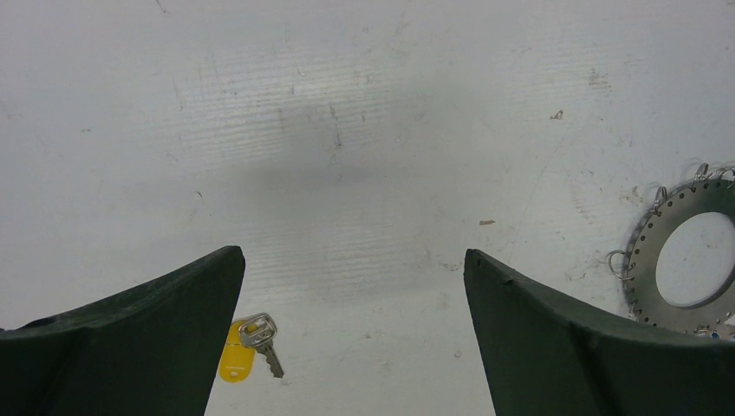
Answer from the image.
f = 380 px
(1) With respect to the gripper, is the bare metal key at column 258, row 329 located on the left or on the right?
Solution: left
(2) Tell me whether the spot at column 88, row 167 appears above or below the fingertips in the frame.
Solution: above
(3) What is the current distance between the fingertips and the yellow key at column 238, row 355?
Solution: 172 millimetres
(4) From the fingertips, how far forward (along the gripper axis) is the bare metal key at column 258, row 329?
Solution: 22 millimetres
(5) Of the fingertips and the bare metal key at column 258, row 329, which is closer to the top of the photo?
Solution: the fingertips
